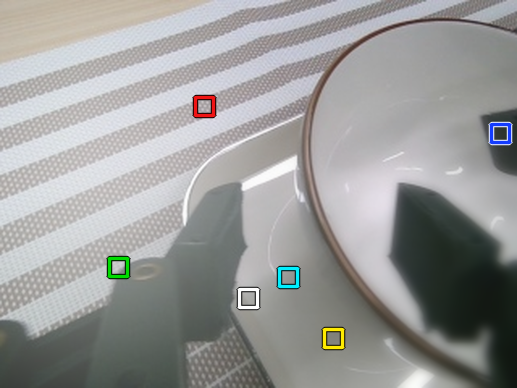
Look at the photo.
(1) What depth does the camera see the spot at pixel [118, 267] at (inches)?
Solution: About 5.7 inches
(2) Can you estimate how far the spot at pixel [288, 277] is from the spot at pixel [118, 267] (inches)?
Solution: About 2.7 inches
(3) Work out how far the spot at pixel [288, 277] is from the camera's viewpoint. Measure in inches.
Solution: About 5.7 inches
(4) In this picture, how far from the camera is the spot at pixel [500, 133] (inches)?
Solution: About 3.7 inches
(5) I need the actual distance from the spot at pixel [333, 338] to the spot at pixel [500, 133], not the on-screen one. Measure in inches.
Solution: About 3.7 inches
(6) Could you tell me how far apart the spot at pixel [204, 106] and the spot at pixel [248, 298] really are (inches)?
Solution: About 3.8 inches
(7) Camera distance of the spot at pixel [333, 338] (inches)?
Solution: About 5.3 inches
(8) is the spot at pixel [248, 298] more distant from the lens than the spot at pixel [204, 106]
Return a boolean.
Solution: False
